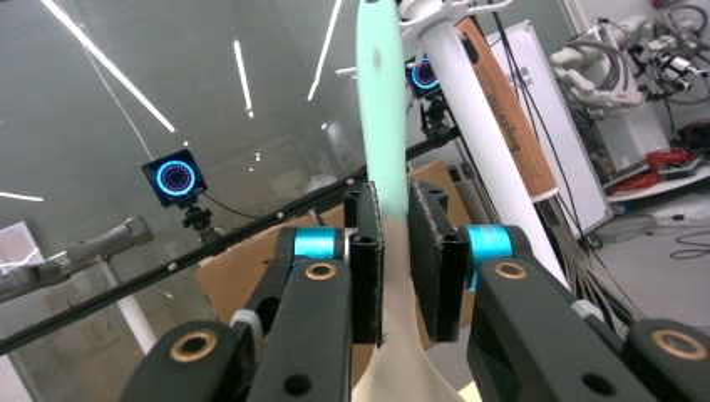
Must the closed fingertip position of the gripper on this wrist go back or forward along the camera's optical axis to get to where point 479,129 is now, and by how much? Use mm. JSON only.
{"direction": "forward", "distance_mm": 90}

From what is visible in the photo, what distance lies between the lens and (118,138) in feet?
7.59

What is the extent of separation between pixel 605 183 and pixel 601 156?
0.31m

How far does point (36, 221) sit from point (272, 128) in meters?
1.54

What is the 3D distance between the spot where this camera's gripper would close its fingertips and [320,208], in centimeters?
192.7

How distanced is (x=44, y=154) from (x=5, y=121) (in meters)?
0.27

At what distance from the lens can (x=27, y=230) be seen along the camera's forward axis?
7.148ft

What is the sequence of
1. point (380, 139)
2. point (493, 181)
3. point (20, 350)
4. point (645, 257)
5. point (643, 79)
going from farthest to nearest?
point (643, 79) → point (20, 350) → point (645, 257) → point (493, 181) → point (380, 139)

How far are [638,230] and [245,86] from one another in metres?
2.66

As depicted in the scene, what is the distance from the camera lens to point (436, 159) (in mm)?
2196

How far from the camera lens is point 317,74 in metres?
2.66

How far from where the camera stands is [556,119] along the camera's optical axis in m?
2.22

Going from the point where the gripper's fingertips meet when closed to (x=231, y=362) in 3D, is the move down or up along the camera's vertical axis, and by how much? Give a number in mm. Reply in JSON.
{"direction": "down", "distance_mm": 17}

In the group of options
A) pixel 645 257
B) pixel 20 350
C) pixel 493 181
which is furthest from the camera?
pixel 20 350

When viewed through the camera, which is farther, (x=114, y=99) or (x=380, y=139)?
(x=114, y=99)

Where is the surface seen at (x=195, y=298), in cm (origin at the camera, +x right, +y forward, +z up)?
(-99.1, 223.7, -61.1)

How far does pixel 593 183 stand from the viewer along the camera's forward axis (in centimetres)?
228.5

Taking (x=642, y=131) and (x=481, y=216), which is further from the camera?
(x=642, y=131)

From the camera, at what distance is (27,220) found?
85.81 inches

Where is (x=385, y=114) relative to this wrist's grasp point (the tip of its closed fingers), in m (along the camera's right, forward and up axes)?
(0.001, 0.009, 0.035)

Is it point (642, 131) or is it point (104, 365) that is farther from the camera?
point (642, 131)

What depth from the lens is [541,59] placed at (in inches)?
86.96

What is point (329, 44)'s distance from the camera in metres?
2.69

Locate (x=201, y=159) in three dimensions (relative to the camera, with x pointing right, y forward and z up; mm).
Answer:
(-1034, 2440, 269)

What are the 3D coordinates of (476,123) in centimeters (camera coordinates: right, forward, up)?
(6.7, 20.2, 4.3)

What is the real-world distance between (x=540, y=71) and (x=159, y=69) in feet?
7.92

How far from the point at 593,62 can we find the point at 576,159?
808mm
